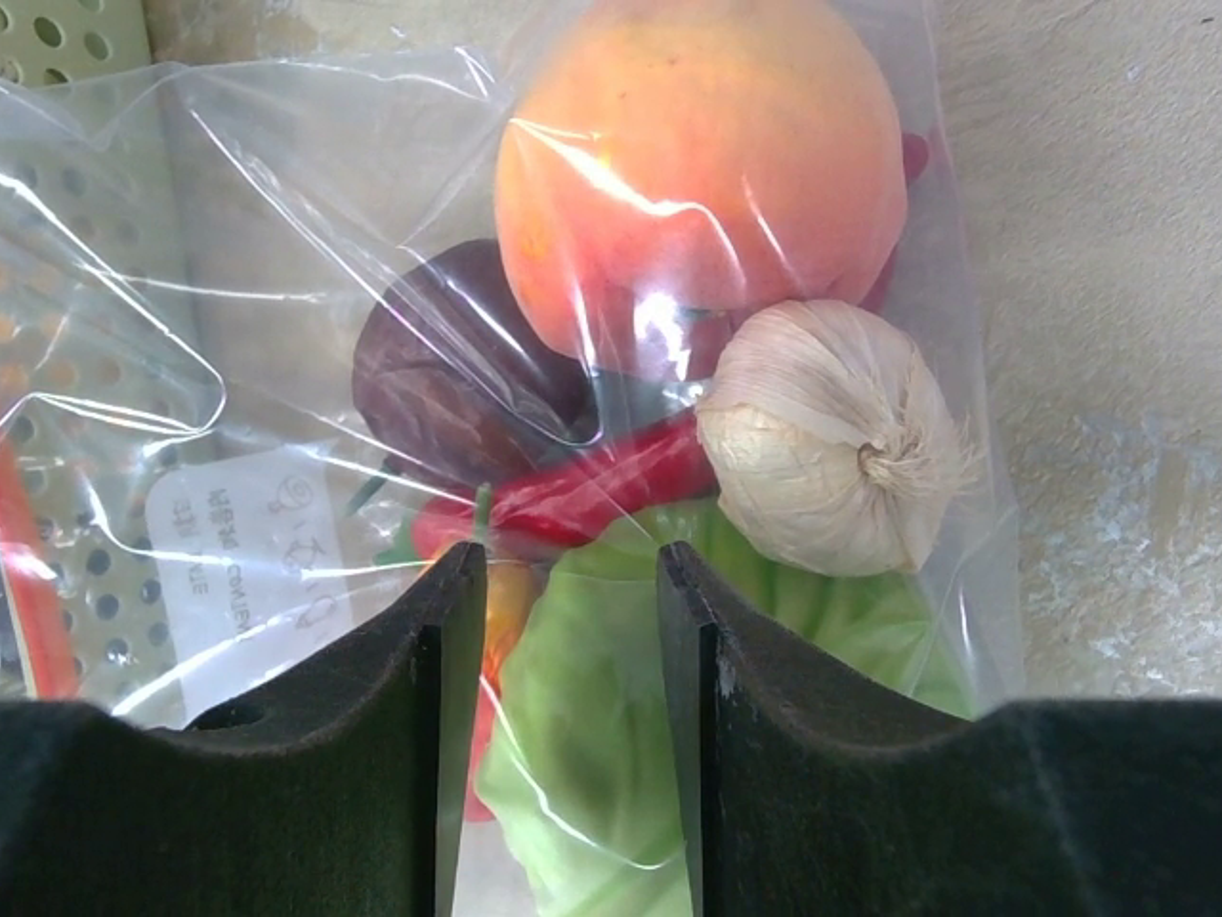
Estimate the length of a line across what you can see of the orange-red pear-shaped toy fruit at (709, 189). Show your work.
Real size ≈ 7.2 cm
Endpoints: (495, 189), (904, 189)
Size in pixels = 904 - 495 = 409 px
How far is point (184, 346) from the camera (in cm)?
25.9
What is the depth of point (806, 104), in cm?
13.1
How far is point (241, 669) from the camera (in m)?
0.276
